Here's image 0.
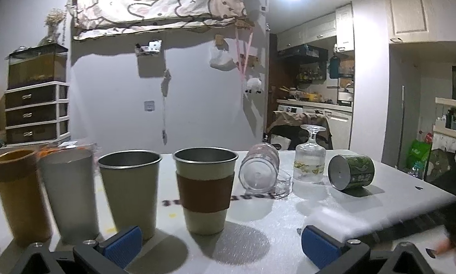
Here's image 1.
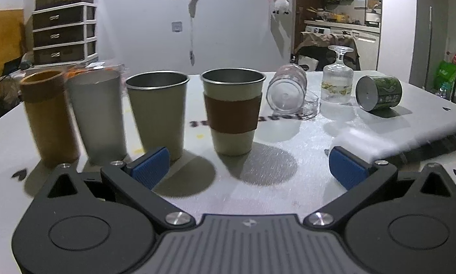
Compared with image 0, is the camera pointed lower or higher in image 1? lower
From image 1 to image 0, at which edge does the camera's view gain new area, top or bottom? top
